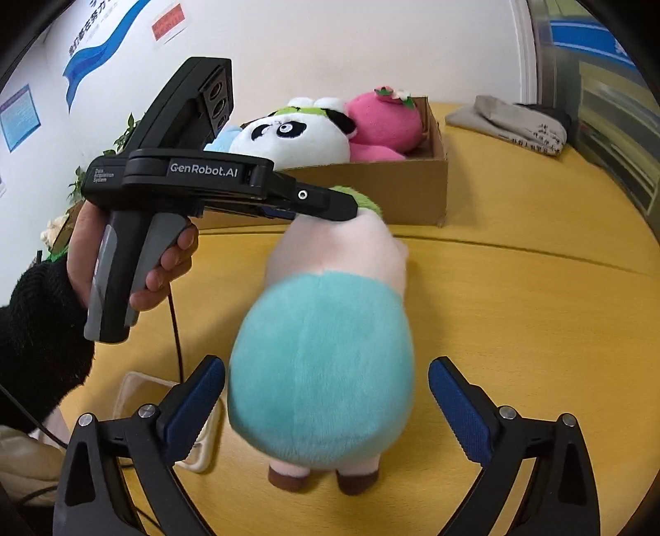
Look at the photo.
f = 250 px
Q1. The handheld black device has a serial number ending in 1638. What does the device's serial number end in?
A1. The device's serial number ends in 1638.

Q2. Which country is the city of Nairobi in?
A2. Nairobi is in Kenya.

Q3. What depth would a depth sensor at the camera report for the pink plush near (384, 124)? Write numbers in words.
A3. thirty-one centimetres

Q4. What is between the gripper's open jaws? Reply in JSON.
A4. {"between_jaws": "plush toy with a teal body"}

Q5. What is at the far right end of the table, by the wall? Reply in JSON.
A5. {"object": "folded grey cloth"}

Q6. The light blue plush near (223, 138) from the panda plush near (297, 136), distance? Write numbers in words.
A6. nineteen centimetres

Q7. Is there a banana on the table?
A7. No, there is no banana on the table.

